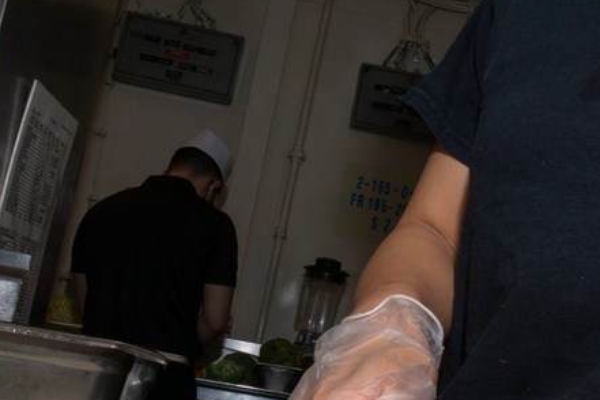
Q: I need to know which is nearer the camera, the spot at pixel [558, 351] or the wall-mounted control box @ [178, 57].
A: spot at pixel [558, 351]
Q: Which object lies further away from the lens, the spot at pixel [109, 384] or the spot at pixel [532, 231]?
A: spot at pixel [109, 384]
Q: How far is the spot at pixel [558, 351] from the wall-mounted control box @ [178, 57] (m)? Digits only.
A: 3.302
Q: Guess how far the spot at pixel [377, 396] is from the lens. I need it in m. Digits only.
A: 0.815
Q: Estimate the true distance between the spot at pixel [532, 231] and the spot at pixel [377, 396]. I need it in m. Digits only.
A: 0.160
